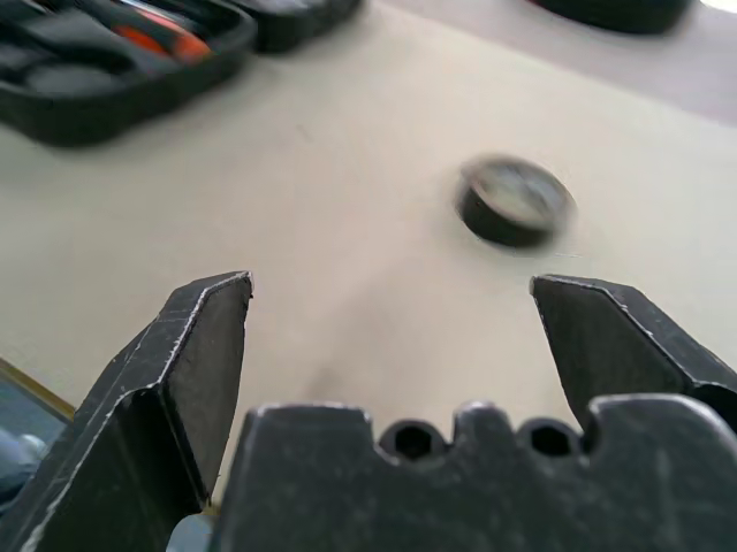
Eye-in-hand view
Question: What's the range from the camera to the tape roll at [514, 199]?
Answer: The camera sees the tape roll at [514, 199] at a depth of 210 millimetres.

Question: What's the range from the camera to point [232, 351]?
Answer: The camera sees point [232, 351] at a depth of 87 millimetres.

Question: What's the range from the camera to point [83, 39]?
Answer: The camera sees point [83, 39] at a depth of 226 millimetres.

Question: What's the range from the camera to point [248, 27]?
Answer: The camera sees point [248, 27] at a depth of 254 millimetres.

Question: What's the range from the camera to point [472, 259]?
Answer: The camera sees point [472, 259] at a depth of 196 millimetres.

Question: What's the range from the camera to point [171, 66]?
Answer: The camera sees point [171, 66] at a depth of 212 millimetres.

